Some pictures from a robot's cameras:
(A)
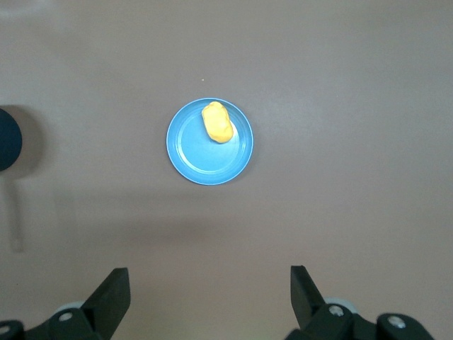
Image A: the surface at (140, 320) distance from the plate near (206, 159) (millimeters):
441
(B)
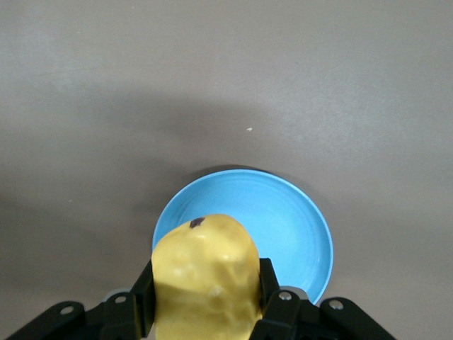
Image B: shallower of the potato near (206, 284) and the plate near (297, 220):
potato
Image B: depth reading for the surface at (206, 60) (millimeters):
284
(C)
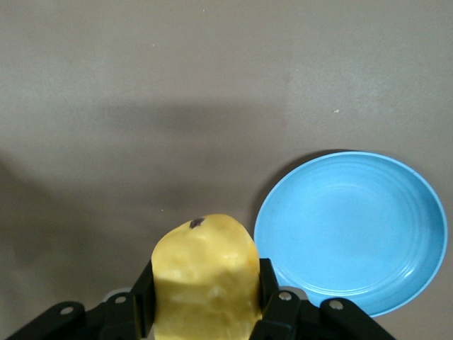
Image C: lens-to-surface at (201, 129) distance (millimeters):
311
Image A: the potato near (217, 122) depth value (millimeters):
593
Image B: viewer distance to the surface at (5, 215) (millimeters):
339
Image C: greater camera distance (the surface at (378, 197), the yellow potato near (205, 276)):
surface at (378, 197)
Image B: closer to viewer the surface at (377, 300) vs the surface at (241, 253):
surface at (241, 253)
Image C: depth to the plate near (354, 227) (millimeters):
303
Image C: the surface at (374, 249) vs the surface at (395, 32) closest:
surface at (395, 32)
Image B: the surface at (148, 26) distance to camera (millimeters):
283
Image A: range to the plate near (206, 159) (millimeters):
640
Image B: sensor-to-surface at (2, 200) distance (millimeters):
336
